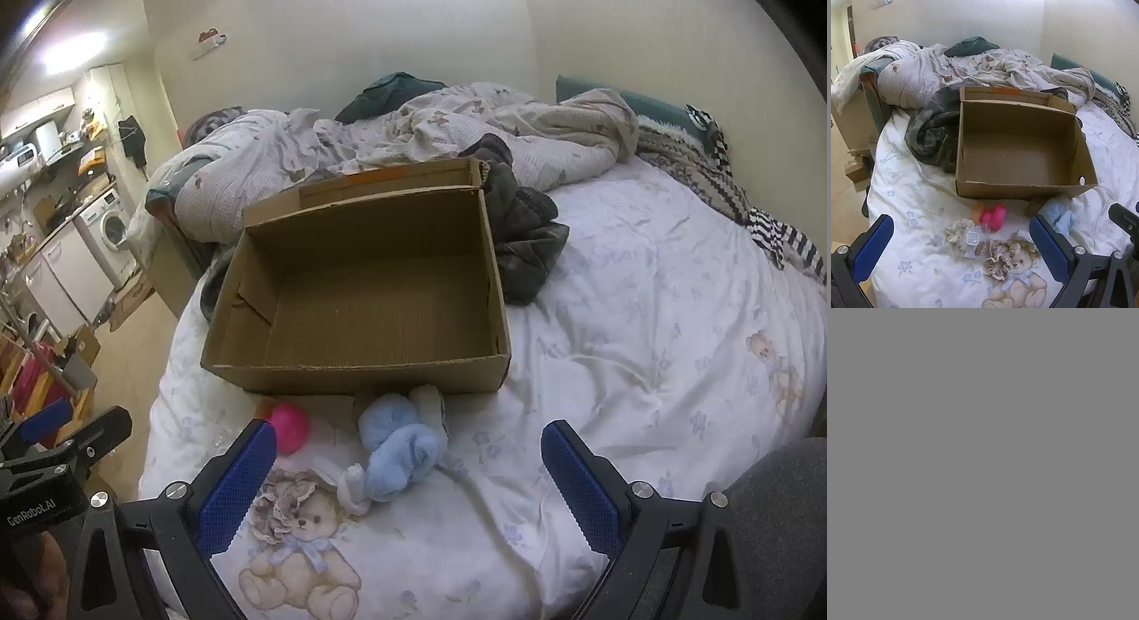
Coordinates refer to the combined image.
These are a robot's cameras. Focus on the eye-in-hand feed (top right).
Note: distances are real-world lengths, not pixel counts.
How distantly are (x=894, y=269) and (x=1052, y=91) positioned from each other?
25.17 inches

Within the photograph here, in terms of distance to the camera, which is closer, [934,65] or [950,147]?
[950,147]

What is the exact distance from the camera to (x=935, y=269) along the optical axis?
20.0 centimetres

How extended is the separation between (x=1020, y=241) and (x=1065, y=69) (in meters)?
1.601

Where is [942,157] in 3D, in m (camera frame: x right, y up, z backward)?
(-0.098, -0.007, -0.364)

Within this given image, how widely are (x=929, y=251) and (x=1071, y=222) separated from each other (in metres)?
0.257

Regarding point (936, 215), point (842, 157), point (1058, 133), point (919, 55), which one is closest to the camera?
point (936, 215)

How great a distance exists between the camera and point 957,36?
4.425 feet

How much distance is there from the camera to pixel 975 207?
0.953 feet

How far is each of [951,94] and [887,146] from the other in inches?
10.15

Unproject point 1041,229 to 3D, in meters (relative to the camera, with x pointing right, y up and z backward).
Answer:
(0.038, -0.047, -0.090)

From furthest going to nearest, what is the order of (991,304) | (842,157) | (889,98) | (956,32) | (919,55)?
(956,32) > (842,157) > (919,55) > (889,98) > (991,304)

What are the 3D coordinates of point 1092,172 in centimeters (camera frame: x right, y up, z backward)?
(23.2, -3.2, -28.8)

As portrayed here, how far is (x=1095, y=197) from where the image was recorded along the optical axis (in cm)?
35.4

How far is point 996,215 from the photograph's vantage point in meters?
0.261

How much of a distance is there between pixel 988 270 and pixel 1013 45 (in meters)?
1.973

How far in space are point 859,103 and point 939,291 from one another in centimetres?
85.2

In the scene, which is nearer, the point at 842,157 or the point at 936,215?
the point at 936,215

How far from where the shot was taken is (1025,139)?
42.7 centimetres

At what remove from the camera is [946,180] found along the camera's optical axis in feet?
1.131

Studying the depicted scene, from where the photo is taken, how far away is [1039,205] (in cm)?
28.9

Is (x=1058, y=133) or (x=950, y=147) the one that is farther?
(x=1058, y=133)

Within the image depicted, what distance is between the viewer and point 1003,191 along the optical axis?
0.275 metres
